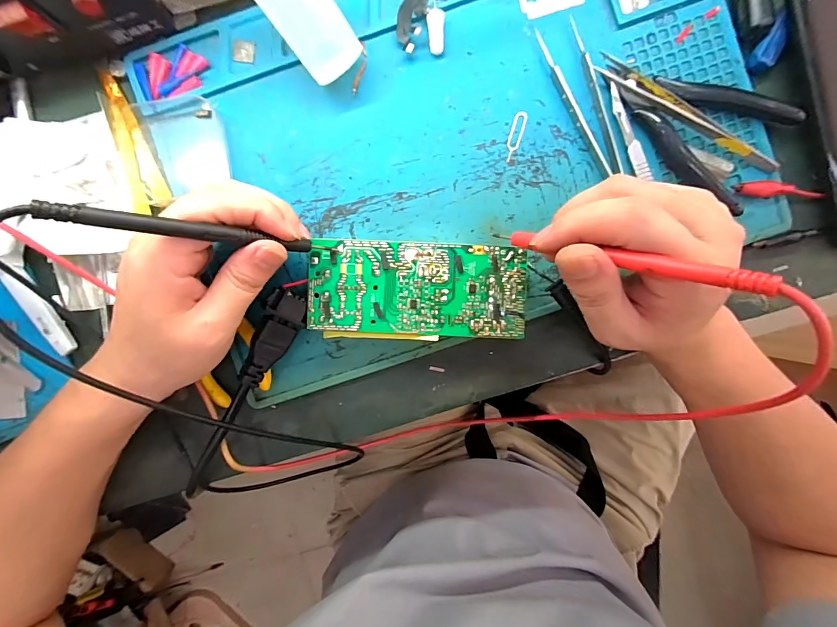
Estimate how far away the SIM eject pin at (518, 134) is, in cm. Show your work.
Endpoints: (523, 111), (508, 164)
Real size ≈ 3.6 cm
Apparent size = √((523 − 508)² + (164 − 111)²) = 55 px
Focal length ≈ 390 px
Distance from the camera = focal length × real size ÷ apparent size = 390 × 3.6 ÷ 55 = 25.5 cm
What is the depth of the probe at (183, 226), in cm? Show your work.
Endpoints: (28, 209), (336, 249)
Real size ≈ 15.2 cm
Apparent size = √((336 − 28)² + (249 − 209)²) = 311 px
Distance from the camera = focal length × real size ÷ apparent size = 390 × 15.2 ÷ 311 = 19.1 cm
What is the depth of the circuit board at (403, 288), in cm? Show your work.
Endpoints: (308, 286), (526, 294)
Real size ≈ 14.1 cm
Apparent size = √((526 − 308)² + (294 − 286)²) = 218 px
Distance from the camera = focal length × real size ÷ apparent size = 390 × 14.1 ÷ 218 = 25.2 cm
